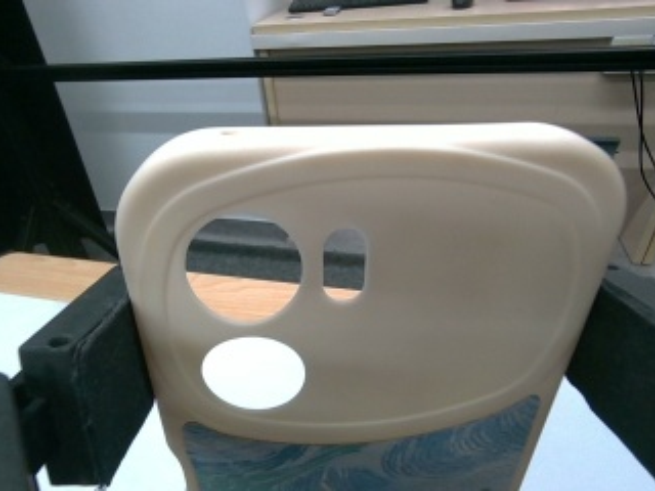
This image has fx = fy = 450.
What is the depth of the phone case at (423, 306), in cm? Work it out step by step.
Physical size ≈ 7.6 cm
Edges: (134, 306), (588, 306)
Size in pixels = 588 - 134 = 454 px
Depth = focal length * physical size / size in pixels = 450 * 7.6 / 454 = 7.5 cm
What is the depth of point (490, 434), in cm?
8.3
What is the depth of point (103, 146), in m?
1.676
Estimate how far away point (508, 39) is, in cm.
109.1
